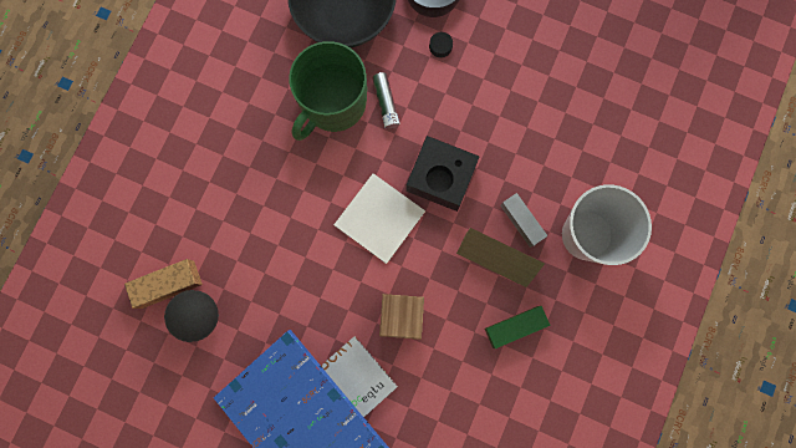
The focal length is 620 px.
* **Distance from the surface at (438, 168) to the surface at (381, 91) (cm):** 12
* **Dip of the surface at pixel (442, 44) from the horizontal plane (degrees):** 1
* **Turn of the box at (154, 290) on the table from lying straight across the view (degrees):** 22
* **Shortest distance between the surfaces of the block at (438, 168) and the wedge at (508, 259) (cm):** 3
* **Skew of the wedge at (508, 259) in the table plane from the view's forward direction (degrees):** 62
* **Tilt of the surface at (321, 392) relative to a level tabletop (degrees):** 10
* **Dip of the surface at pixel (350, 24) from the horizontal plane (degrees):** 0
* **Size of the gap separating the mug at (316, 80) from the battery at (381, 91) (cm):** 1
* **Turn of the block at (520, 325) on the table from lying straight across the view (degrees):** 22
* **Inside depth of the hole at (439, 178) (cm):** 2
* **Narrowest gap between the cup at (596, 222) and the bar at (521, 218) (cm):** 2
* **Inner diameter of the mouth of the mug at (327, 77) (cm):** 8
